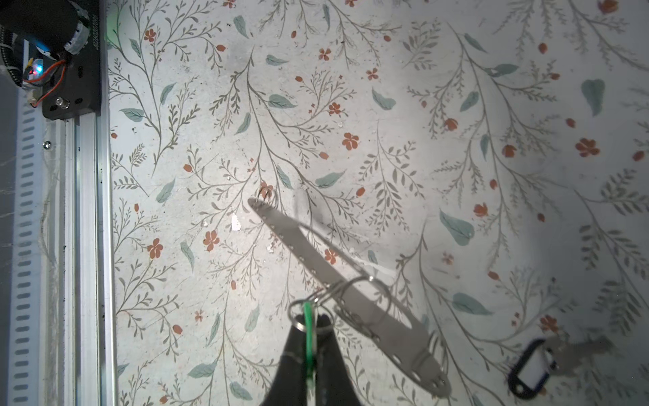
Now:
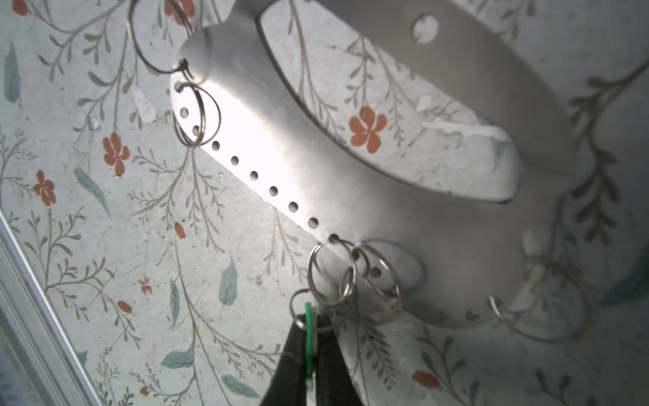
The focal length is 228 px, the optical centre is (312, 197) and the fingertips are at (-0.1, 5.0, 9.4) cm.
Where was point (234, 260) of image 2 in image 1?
[260, 305]
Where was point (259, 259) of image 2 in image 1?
[273, 306]
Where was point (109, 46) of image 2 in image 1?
[227, 195]
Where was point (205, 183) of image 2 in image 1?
[255, 263]
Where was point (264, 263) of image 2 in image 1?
[275, 308]
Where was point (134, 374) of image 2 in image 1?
[161, 383]
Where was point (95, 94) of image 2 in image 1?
[211, 212]
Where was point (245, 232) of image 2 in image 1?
[269, 291]
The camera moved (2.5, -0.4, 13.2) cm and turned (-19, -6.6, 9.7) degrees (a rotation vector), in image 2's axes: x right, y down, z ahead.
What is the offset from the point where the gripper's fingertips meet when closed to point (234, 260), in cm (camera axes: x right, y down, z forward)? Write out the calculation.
Same point in image 1: (260, 305)
Lens distortion: small
Without the rotation = (260, 305) rotated by (19, 6.6, -9.7) degrees = (301, 226)
Parallax in x = 301 − 234 = 67 px
Pixels from centre = 301 − 312 = -11 px
Depth = (focal length × move right − pixels from centre × move ahead) ÷ parallax = (228 × 2.5 − (-11) × 13.2) ÷ 67 = (570 − (-145.2)) ÷ 67 = 715.2 ÷ 67 = 10.7 cm
Right of the camera ≈ -3.7 cm
Down from the camera ≈ 2.8 cm
Offset = (right, down, depth) − fingertips = (-3.7, 2.8, 10.7) − (-0.1, 5.0, 9.4) = (-3.6, -2.2, 1.3) cm
Would the fingertips close on that exact spot? no
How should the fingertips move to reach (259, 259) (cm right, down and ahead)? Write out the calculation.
Same point in image 1: (273, 306)
Lens distortion: small
Without the rotation = (273, 306) rotated by (19, 6.6, -9.7) degrees = (313, 225)
Parallax in x = 313 − 259 = 54 px
Pixels from centre = 313 − 312 = 1 px
Depth = (focal length × move right − pixels from centre × move ahead) ÷ parallax = (228 × 2.5 − 1 × 13.2) ÷ 54 = (570 − 13.2) ÷ 54 = 556.8 ÷ 54 = 10.3 cm
Right of the camera ≈ -2.4 cm
Down from the camera ≈ 2.6 cm
Offset = (right, down, depth) − fingertips = (-2.4, 2.6, 10.3) − (-0.1, 5.0, 9.4) = (-2.3, -2.4, 0.9) cm
Would the fingertips close on that exact spot? no
